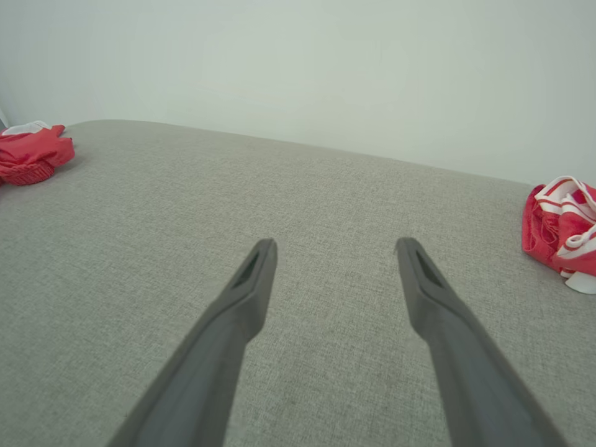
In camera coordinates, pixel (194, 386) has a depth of 6.2 centimetres.
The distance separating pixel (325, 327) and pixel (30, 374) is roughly 18.0 centimetres.
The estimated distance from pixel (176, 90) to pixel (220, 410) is 70.5 centimetres.
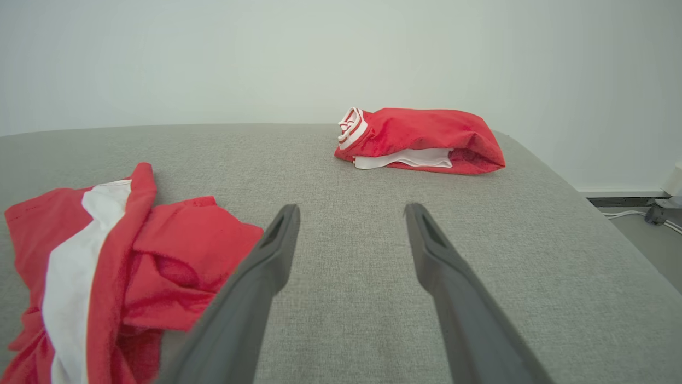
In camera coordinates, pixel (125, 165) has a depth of 34.4 centimetres.
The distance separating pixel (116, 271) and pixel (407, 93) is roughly 59.0 centimetres.
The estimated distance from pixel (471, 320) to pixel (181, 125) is 52.7 centimetres.
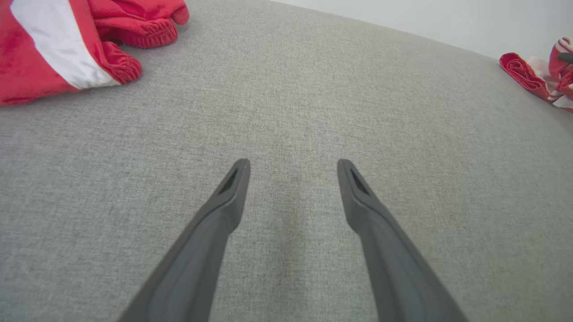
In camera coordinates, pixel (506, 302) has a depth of 13.9 centimetres.
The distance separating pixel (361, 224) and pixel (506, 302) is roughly 16.1 centimetres.
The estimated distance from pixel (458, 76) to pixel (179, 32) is 34.4 centimetres.
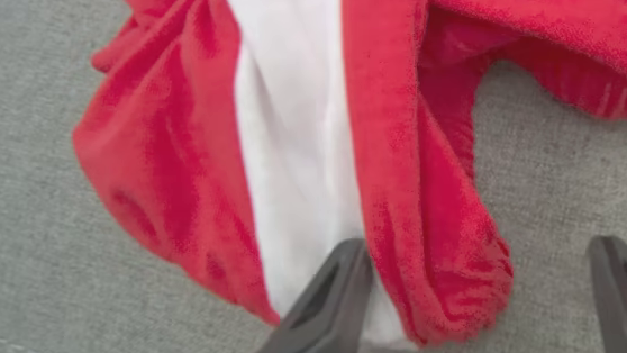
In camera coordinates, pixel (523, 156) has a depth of 12.3 centimetres.
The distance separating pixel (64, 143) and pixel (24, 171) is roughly 1.5 centimetres.
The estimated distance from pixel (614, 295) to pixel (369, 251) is 4.1 centimetres.
